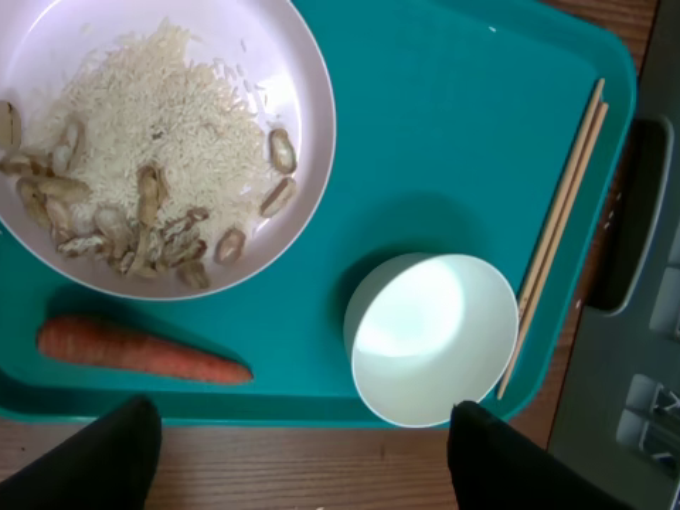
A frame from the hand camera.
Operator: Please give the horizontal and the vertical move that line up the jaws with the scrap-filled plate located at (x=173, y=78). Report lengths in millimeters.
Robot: 70mm left, 50mm up
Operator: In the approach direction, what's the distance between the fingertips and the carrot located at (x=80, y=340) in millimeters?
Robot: About 130mm
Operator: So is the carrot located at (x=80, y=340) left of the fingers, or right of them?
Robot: Left
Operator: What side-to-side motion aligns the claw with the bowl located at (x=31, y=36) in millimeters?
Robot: 133mm left
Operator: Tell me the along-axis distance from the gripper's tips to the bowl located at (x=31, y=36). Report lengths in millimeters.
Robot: About 175mm
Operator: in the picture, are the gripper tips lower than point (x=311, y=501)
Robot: No
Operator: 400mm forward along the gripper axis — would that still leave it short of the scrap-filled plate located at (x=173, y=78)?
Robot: No
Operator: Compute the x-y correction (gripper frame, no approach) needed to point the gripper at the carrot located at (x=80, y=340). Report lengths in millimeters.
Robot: 121mm left, 77mm down
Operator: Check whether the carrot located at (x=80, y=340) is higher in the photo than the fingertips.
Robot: Yes
